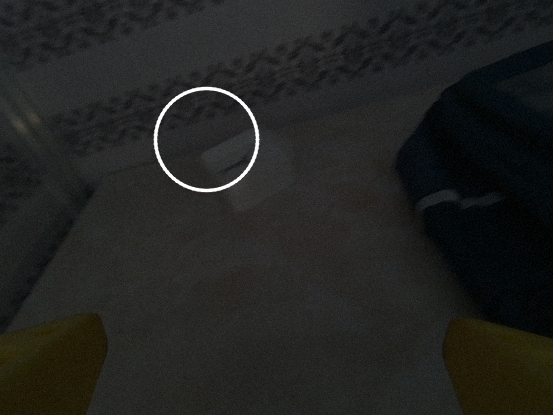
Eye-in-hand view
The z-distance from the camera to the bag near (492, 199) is 21.9 centimetres.
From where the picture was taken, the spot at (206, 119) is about 49.2 centimetres away.
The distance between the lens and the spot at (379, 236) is 28.1 centimetres.
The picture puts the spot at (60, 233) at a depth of 49.5 centimetres.
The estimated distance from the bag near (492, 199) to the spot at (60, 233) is 53.1 centimetres.
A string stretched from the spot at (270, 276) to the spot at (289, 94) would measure 29.0 centimetres.
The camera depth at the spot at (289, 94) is 47.3 centimetres.
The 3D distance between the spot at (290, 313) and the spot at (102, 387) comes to 14.5 centimetres.
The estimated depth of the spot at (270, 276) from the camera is 28.0 centimetres.
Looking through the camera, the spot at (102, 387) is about 24.1 centimetres away.
